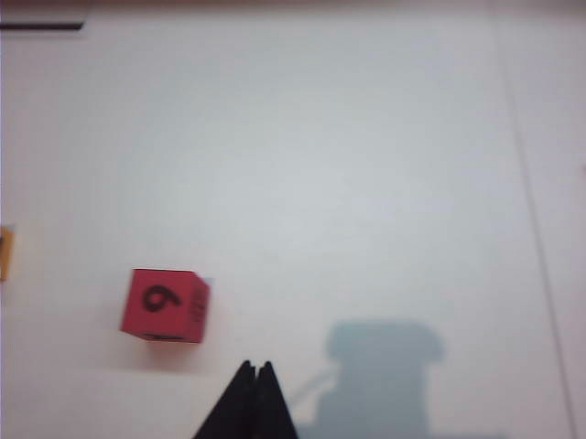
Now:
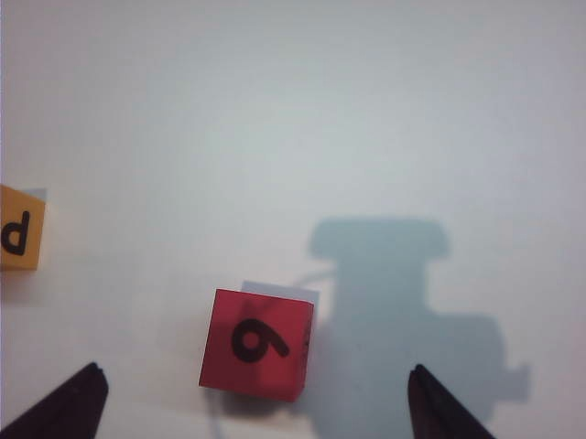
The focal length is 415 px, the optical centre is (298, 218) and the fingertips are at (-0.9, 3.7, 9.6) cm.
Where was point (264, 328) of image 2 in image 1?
[164, 289]
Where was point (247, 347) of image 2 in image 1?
[153, 302]
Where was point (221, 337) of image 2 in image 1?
[136, 298]
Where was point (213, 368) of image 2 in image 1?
[130, 318]
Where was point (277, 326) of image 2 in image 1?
[174, 287]
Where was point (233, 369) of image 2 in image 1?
[143, 317]
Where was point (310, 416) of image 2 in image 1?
[209, 359]
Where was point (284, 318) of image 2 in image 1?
[178, 282]
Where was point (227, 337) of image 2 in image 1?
[140, 298]
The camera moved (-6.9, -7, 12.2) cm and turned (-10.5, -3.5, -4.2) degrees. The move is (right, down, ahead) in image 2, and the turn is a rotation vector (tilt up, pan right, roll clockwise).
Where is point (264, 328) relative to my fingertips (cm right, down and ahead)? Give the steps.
Same point in image 1: (164, 289)
Lens distortion: small
With the camera's turn undone = (164, 289) rotated by (10.5, 3.5, 4.2) degrees = (191, 203)
Parallax in y = 203 - 328 = -125 px
Pixels from centre = 203 - 218 = -15 px
Depth = (focal length · move down - pixels from centre · move ahead) / parallax = (415 · (-7) - (-15) · 12.2) / (-125) = (-2905 - (-183)) / (-125) = -2722 / (-125) = 21.8 cm
Right of the camera = (x - centre x) · depth / focal length = (264 - 298) · 21.8 / 415 = -1.8 cm
Down from the camera = (y - centre y) · depth / focal length = (328 - 218) · 21.8 / 415 = 5.8 cm
Offset = (right, down, depth) - fingertips = (-1.8, 5.8, 21.8) - (-0.9, 3.7, 9.6) = (-0.9, 2.1, 12.2) cm
Between the fingers? no
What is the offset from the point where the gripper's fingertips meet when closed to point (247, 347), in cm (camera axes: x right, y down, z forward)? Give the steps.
Same point in image 1: (153, 302)
Lens distortion: small
With the camera's turn undone = (153, 302) rotated by (10.5, 3.5, 4.2) degrees = (180, 215)
Parallax in y = 215 - 347 = -132 px
Pixels from centre = 215 - 218 = -3 px
Depth = (focal length · move down - pixels from centre · move ahead) / parallax = (415 · (-7) - (-3) · 12.2) / (-132) = (-2905 - (-36.6)) / (-132) = -2868.4 / (-132) = 21.7 cm
Right of the camera = (x - centre x) · depth / focal length = (247 - 298) · 21.7 / 415 = -2.7 cm
Down from the camera = (y - centre y) · depth / focal length = (347 - 218) · 21.7 / 415 = 6.7 cm
Offset = (right, down, depth) - fingertips = (-2.7, 6.7, 21.7) - (-0.9, 3.7, 9.6) = (-1.8, 3.0, 12.1) cm
Between the fingers? no
